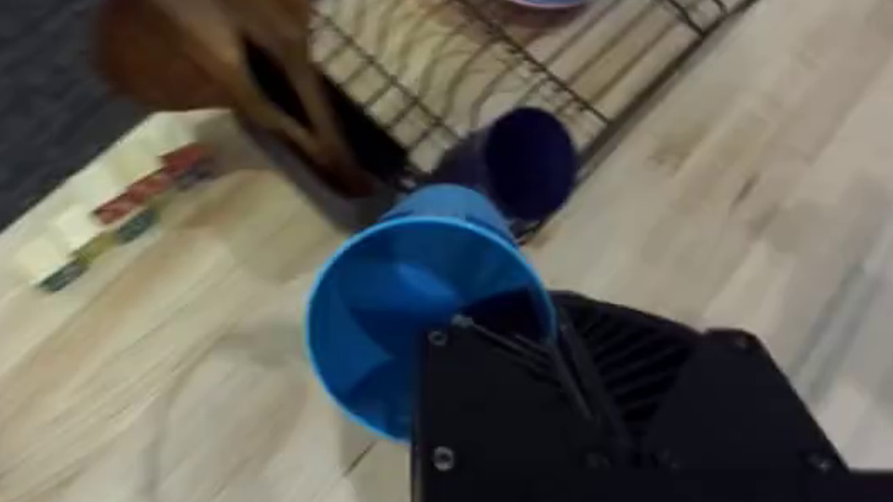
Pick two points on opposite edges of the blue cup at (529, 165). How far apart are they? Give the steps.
True span ≈ 8.0 cm
Edge pixels: (470, 136), (572, 186)
Apparent span = √((572 − 470)² + (186 − 136)²) = 114 px
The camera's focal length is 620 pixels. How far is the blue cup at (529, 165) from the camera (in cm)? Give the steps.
Depth = focal length × true span ÷ apparent span = 620 × 8.0 ÷ 114 = 43.5 cm
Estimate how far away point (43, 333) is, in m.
0.453
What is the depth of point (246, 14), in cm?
32.9
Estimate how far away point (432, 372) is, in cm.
14.8
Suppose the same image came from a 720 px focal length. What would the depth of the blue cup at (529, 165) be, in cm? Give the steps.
Depth = focal length × true span ÷ apparent span = 720 × 8.0 ÷ 114 = 50.5 cm
